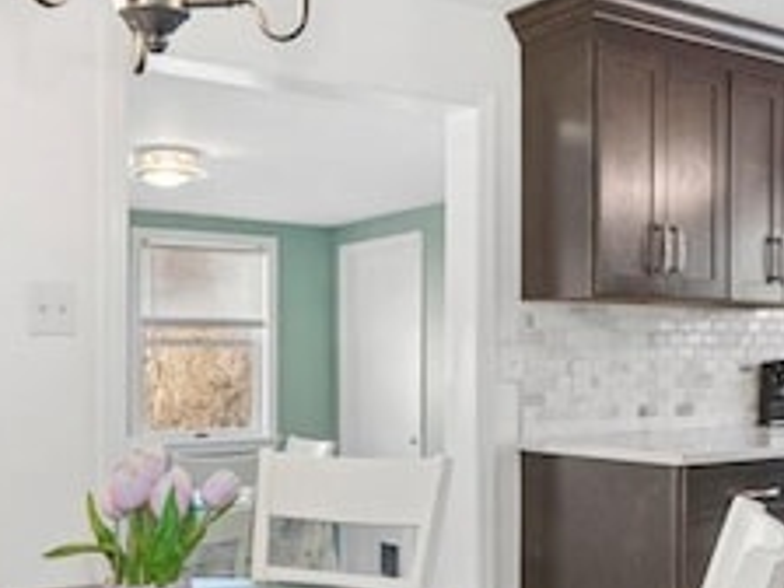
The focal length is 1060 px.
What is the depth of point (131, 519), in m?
1.41
